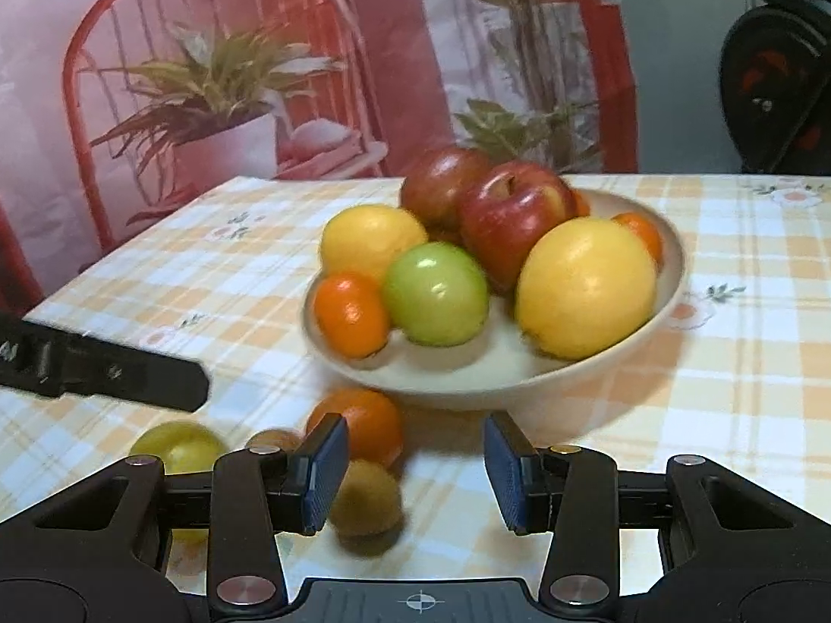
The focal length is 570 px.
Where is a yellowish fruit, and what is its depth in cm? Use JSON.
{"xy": [585, 290], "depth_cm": 20.8}
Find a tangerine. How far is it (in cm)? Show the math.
Pixel: (374, 420)
Edge pixels: (321, 400), (402, 448)
Apparent size = √((402 − 321)² + (448 − 400)²) = 94 px
Actual size ≈ 3.5 cm
Distance = focal length × actual size ÷ apparent size = 570 × 3.5 ÷ 94 = 21.2 cm
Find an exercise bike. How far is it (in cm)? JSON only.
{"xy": [801, 102], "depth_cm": 96.5}
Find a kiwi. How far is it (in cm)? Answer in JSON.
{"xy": [366, 505], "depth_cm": 17.5}
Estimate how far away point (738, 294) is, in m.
0.246
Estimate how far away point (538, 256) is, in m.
0.225
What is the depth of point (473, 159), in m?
0.313
